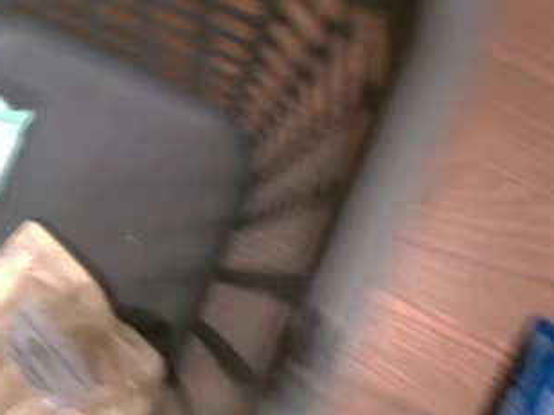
Need the camera-distance difference: the surface at [475, 388] minus the surface at [403, 70].
1: 41.3 cm 2: 64.1 cm 3: 26.7 cm 4: 17.2 cm
3
What is the Euclidean distance between the surface at [202, 36] and the surface at [13, 114]?
1: 3.5 cm 2: 9.3 cm 3: 5.7 cm 4: 15.2 cm
4
How far away does the surface at [207, 311] sit from the point where this was shot?
1: 9.2 cm 2: 18.1 cm 3: 35.7 cm
3
Camera distance of the surface at [13, 114]?
1: 21.1 cm 2: 39.0 cm
2
For my depth test, please say which of the surface at [369, 35] and the surface at [142, 40] is the farther object.
1: the surface at [369, 35] 2: the surface at [142, 40]
2
Give me the direct distance from the surface at [369, 35] to the surface at [207, 311].
1: 44.6 cm 2: 20.6 cm 3: 96.6 cm
2
Please report the distance between the lens and the surface at [202, 36].
1: 32.8 cm 2: 109.3 cm 3: 59.8 cm
1
